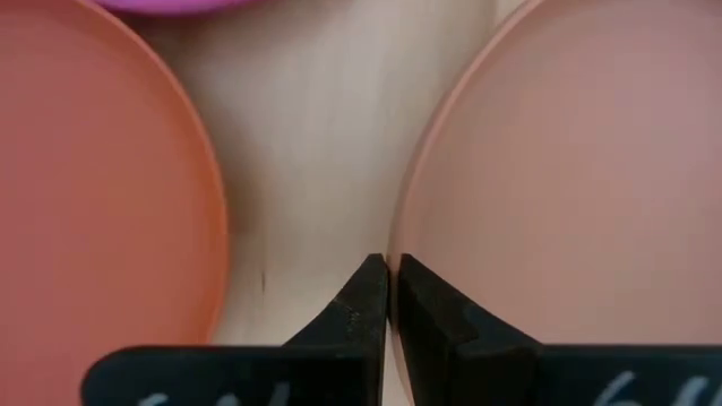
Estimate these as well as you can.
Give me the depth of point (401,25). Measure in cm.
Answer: about 16 cm
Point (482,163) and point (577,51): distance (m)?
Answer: about 0.05 m
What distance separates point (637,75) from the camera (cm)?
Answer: about 13 cm
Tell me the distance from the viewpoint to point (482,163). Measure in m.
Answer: about 0.12 m
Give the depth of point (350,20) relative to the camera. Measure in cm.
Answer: about 16 cm
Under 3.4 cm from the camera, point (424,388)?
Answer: no
